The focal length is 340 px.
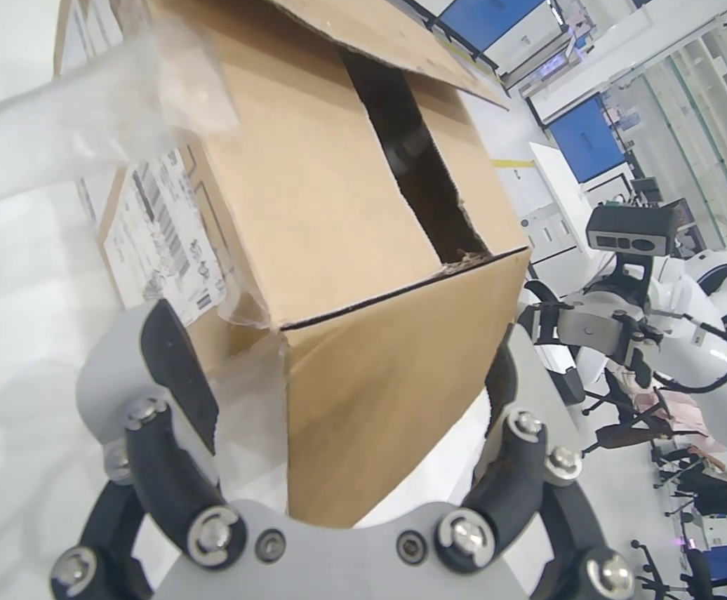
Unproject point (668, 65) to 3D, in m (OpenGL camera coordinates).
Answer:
(4.463, 3.436, -4.743)

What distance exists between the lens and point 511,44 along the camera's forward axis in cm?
421.8

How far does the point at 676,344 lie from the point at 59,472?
53.5cm

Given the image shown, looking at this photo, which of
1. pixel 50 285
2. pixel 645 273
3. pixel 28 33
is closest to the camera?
pixel 50 285

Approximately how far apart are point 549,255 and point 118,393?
3321 millimetres

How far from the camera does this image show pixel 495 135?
12.264 ft

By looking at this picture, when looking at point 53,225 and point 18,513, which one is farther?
point 53,225

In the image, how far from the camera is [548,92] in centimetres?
517.8

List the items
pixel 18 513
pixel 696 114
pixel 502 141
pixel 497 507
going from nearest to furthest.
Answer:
pixel 497 507, pixel 18 513, pixel 502 141, pixel 696 114

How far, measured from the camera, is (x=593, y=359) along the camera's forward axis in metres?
1.761

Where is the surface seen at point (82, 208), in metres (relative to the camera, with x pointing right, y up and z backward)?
(-0.192, 0.064, -0.213)

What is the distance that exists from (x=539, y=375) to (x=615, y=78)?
654.7 centimetres

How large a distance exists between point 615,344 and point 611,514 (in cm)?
361.1

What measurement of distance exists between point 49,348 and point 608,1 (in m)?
7.076

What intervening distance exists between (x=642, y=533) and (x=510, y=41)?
562.5 centimetres

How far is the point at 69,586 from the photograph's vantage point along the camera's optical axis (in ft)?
0.181

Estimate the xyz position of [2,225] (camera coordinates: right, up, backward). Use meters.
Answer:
(-0.217, 0.045, -0.178)

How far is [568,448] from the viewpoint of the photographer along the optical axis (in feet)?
0.268

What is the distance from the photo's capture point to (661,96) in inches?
195.17

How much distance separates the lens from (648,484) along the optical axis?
3.641m

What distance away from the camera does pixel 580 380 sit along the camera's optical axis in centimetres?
182.1

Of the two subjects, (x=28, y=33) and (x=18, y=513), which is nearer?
(x=18, y=513)

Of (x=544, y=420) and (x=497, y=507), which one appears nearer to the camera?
(x=497, y=507)
